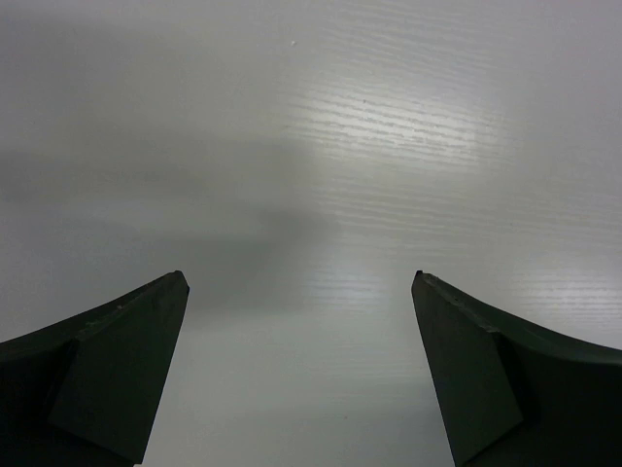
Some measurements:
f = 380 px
Depth to the surface at <401, 206>, please. Use centimeters.
=> 21.7 centimetres
What's the distance to the surface at <113, 341> from the camera position, in centimeters?
=> 9.6 centimetres
What's the range from the camera to the surface at <178, 412>, in centimeters?
=> 23.2 centimetres
how much farther is the surface at <212, 317> compared to the surface at <502, 420>
Use centimeters.
=> 13.6 centimetres
Give me the range from the camera to the surface at <593, 88>. Use centimeters.
=> 21.5 centimetres
Checking: how far is the surface at <490, 68> from my camera right now, in centimeters?
=> 20.1 centimetres
How far from the surface at <502, 420> is the surface at <212, 317>, in centimeters?
=> 16.8 centimetres
